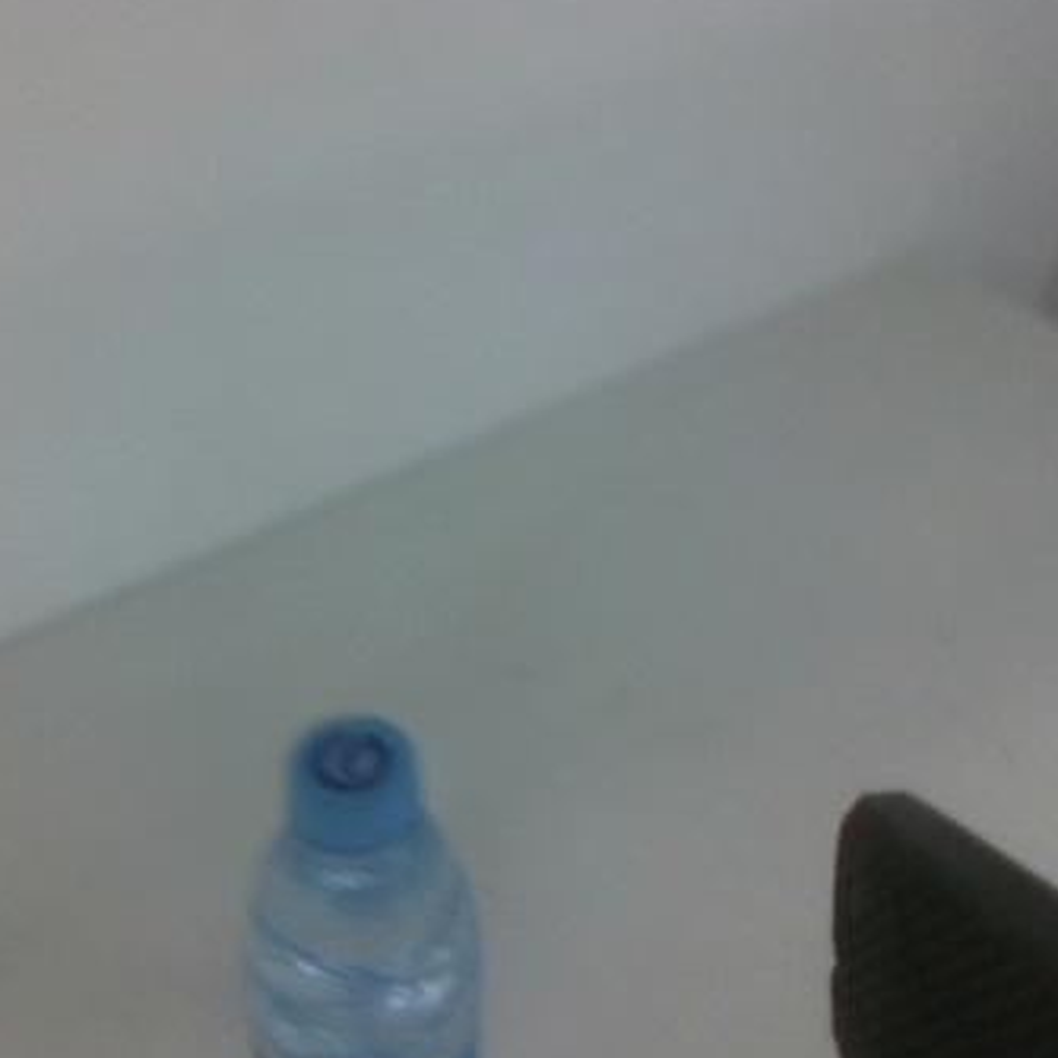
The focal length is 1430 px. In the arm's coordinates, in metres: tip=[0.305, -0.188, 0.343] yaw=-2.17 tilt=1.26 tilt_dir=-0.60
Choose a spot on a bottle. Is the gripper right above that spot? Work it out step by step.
Bottle: at (369, 945)
Where the gripper would land: below the image
Offset right in the image ~ -0.007 m
Offset up in the image ~ 0.131 m
Image right, in the arm's axes = (cos(yaw), sin(yaw)) = (cos(-2.17), sin(-2.17)) = (-0.564, -0.826)
Image up, in the arm's axes = (-sin(yaw), cos(yaw)) = (0.826, -0.564)
Move = offset right * image right + offset up * image up = -0.007 * (-0.564, -0.826) + 0.131 * (0.826, -0.564) = (0.112, -0.068) m
Target = tip + move = (0.305, -0.188) + (0.112, -0.068) = (0.417, -0.256) m
Distance to move = sqrt(0.112**2 + (-0.068)**2) = 0.131 m
Lined up (within 0.02 m)? 0.131 >= 0.02, so no
